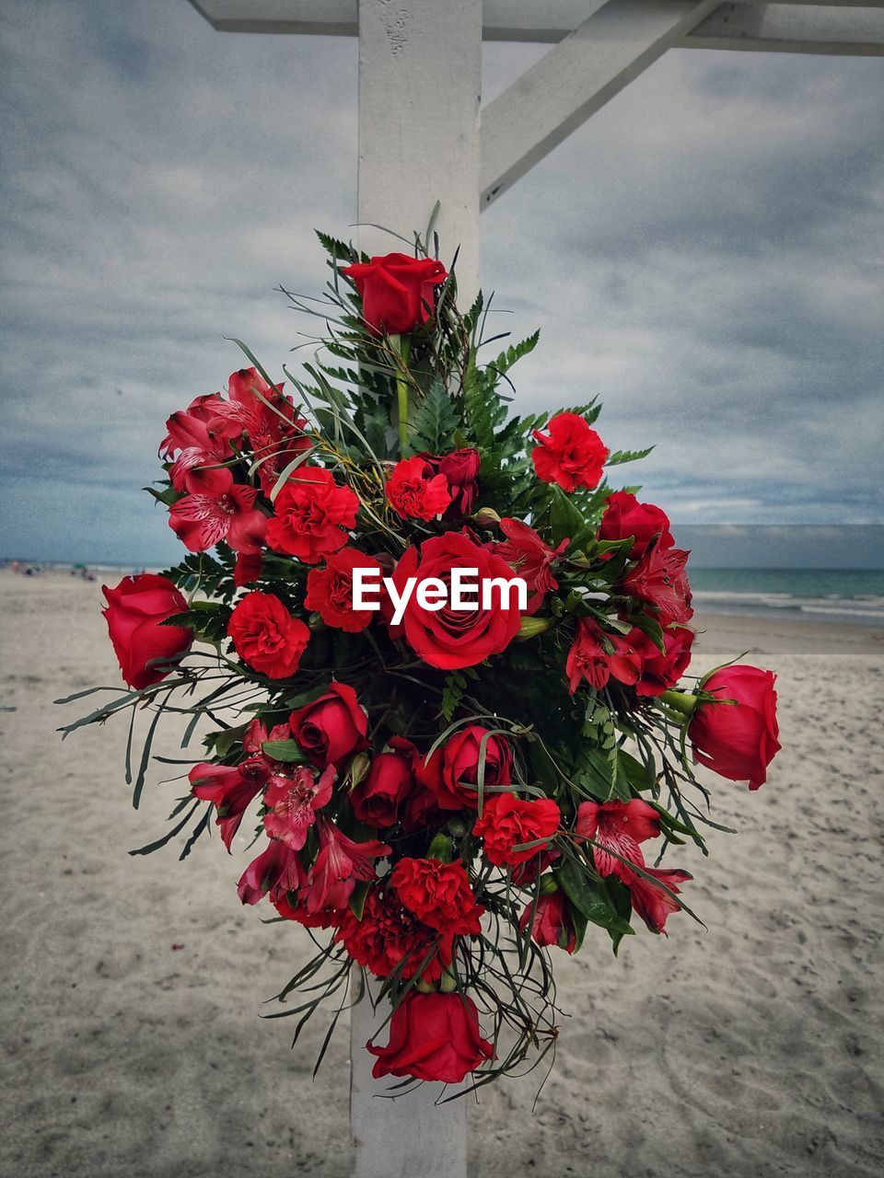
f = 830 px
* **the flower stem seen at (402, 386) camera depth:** 51.8 centimetres
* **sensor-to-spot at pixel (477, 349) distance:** 55.0 centimetres
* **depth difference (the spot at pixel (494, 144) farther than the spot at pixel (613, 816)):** 19.7 centimetres
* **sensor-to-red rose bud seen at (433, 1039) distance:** 46.0 centimetres
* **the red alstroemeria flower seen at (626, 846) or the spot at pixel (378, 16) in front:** the red alstroemeria flower seen at (626, 846)
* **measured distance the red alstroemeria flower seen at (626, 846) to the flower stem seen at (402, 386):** 29.9 centimetres
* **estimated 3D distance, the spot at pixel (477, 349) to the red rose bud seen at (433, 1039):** 41.7 centimetres
